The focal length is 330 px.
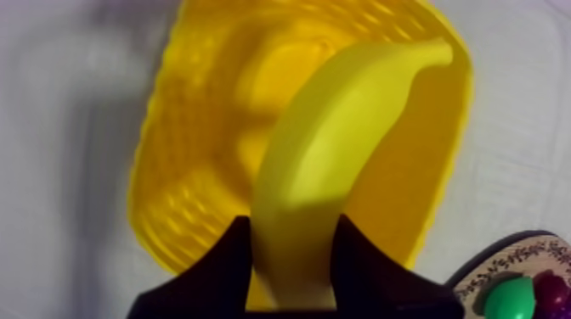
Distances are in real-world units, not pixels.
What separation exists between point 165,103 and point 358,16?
15.6 cm

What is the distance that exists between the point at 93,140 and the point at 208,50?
15.3 cm

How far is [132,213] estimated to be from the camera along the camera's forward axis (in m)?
0.182

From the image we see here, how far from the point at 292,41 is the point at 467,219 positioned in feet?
0.848

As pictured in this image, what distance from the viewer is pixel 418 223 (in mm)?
197

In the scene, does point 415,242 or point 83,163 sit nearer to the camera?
point 415,242

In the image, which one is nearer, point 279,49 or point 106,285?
point 279,49

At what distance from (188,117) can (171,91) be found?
0.109ft

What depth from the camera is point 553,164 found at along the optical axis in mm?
313

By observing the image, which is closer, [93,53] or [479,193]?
[93,53]

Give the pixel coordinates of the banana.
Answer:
(340, 144)

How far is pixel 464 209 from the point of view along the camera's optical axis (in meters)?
0.313

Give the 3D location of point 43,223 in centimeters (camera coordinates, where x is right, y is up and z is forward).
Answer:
(-26.7, -6.8, 28.7)

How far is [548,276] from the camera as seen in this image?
31.4cm

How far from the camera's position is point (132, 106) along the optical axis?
0.913 ft

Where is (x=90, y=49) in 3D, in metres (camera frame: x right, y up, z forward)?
(-0.190, 0.110, 0.266)

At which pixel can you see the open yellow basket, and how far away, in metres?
(173, 170), 0.223 metres

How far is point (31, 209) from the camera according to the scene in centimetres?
28.4

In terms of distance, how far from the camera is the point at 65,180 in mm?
283
